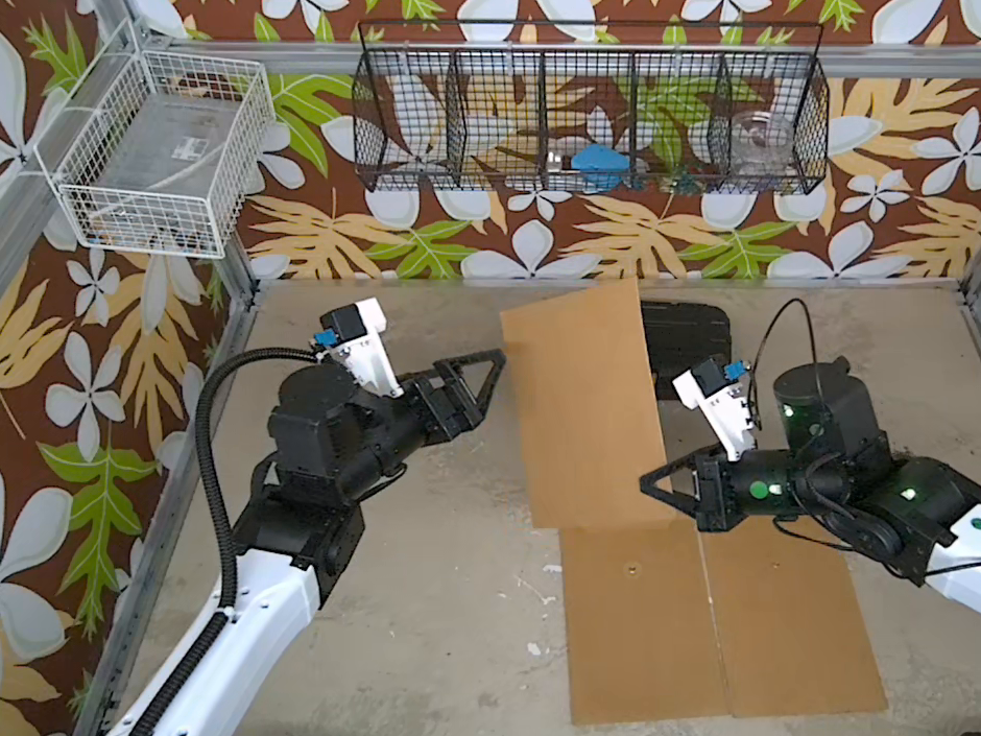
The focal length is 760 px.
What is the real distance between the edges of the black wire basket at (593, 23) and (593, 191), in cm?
21.1
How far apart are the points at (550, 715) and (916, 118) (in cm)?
88.9
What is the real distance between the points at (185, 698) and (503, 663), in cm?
45.6
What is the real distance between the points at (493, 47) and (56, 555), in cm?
75.4
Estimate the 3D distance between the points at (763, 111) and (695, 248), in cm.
30.0
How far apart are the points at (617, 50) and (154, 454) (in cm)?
80.2
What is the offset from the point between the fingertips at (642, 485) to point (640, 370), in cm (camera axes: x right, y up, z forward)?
-0.3, 11.1, -0.8
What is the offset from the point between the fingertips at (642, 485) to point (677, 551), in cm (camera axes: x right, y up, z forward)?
6.4, -11.7, 21.7
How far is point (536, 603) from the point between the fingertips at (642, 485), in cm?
26.7
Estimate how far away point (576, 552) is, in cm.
94.7
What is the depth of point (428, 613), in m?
0.898
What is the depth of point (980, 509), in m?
0.537
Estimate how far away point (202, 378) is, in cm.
116.2
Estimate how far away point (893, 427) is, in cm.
106.4
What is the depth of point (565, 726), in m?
0.824
